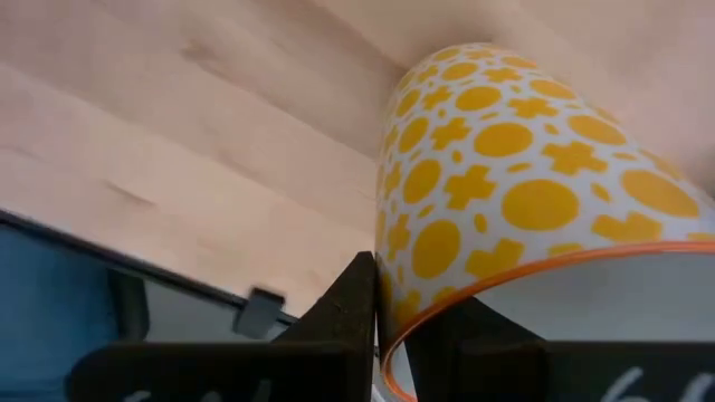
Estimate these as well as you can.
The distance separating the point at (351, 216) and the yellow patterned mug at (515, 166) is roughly 14.8 centimetres.
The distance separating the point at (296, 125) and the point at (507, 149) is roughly 12.2 centimetres.
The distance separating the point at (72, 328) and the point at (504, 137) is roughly 60.0 centimetres.
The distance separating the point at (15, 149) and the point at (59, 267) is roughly 32.9 centimetres.
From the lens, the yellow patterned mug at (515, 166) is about 7.2 centimetres away.
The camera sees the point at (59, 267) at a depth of 44.0 centimetres.
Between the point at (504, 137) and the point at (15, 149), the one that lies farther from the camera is the point at (15, 149).
